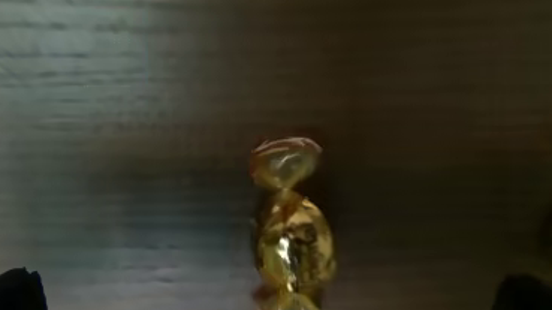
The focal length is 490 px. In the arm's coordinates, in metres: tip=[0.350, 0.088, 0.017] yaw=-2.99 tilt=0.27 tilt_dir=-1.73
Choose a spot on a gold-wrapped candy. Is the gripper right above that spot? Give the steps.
Gold-wrapped candy: at (289, 247)
Going straight down, the gripper lands at: (270, 236)
Gap right in the image ≈ 0.005 m
Gap up in the image ≈ -0.002 m
Image right, in the arm's axes = (cos(yaw), sin(yaw)) = (cos(-2.99), sin(-2.99)) = (-0.989, -0.151)
Image up, in the arm's axes = (-sin(yaw), cos(yaw)) = (0.151, -0.989)
Move = gap right × image right + gap up × image up = 0.005 × (-0.989, -0.151) + (-0.002) × (0.151, -0.989) = (-0.005, 0.001) m
New position = tip + move = (0.350, 0.088) + (-0.005, 0.001) = (0.345, 0.089) m
Distance to move = √((-0.005)² + 0.001²) = 0.005 m
Lined up (within 0.02 m)? 0.005 < 0.02, so yes
